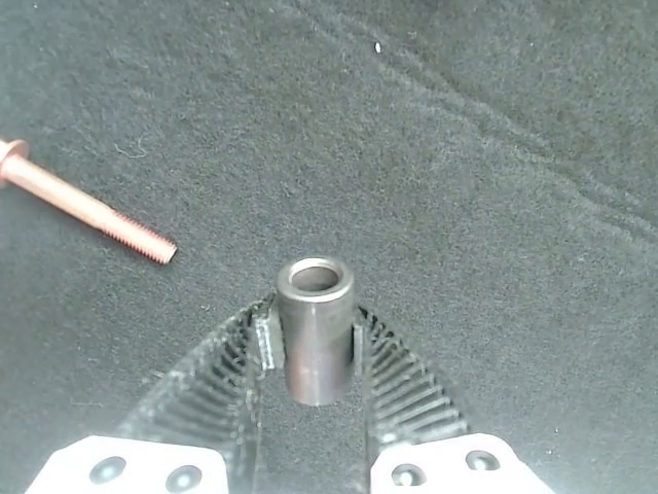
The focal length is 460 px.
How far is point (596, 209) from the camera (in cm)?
19.9
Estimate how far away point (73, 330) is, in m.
0.200
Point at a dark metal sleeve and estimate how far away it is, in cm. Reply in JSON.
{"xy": [317, 330], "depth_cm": 11.6}
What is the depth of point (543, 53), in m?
0.183
